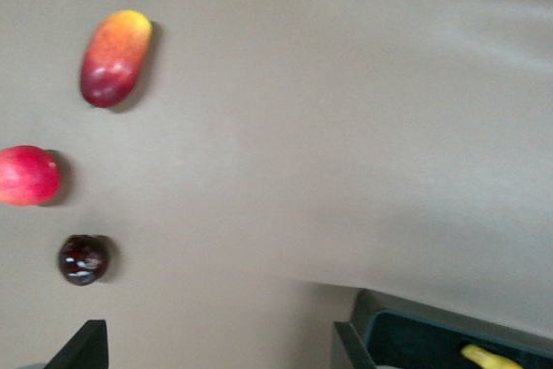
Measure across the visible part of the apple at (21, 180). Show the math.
True size ≈ 7.3 cm
Edge pixels: (21, 145), (21, 206)
Apparent size = 206 − 145 = 61 px
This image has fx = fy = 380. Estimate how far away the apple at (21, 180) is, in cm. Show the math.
Depth = focal length × true size / apparent size = 380 × 7.3 / 61 = 45.5 cm
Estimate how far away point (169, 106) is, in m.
0.48
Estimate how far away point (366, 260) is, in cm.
46.1
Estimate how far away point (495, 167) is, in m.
0.44
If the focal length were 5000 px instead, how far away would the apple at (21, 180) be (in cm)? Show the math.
Depth = focal length × true size / apparent size = 5000 × 7.3 / 61 = 598.4 cm
